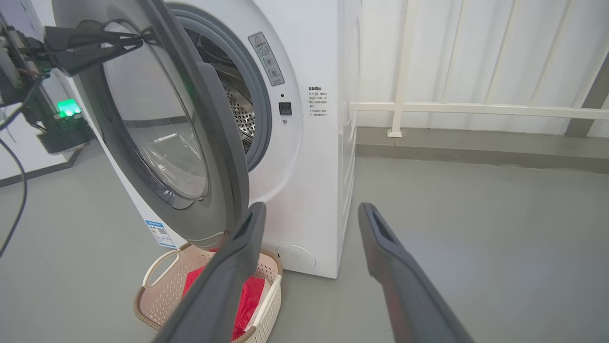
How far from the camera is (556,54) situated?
0.797 meters

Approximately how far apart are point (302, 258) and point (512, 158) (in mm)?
935

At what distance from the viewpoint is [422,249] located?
2.042ft

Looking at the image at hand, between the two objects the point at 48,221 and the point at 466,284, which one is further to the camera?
the point at 48,221

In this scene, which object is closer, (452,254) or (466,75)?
(452,254)

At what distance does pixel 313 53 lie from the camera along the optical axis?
1.020 ft

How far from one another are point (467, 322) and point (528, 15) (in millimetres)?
1031

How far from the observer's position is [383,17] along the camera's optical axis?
34.69 inches

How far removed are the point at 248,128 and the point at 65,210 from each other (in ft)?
3.355

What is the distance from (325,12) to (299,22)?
35 millimetres

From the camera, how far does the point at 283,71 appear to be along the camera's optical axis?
0.350 metres

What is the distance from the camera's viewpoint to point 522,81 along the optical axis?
0.879 m

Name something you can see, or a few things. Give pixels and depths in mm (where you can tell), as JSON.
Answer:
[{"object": "basket", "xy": [157, 267]}, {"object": "white washing machine", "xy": [314, 190], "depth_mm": 426}, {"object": "white railing", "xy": [476, 109], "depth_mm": 939}, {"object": "door", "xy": [218, 143]}]

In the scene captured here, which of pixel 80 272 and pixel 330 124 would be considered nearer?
pixel 330 124

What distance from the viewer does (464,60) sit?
35.32 inches

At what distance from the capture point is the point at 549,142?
0.922 m

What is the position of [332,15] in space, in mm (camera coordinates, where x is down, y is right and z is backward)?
(-190, 35, -283)

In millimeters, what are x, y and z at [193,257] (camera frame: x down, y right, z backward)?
(210, -264, -556)
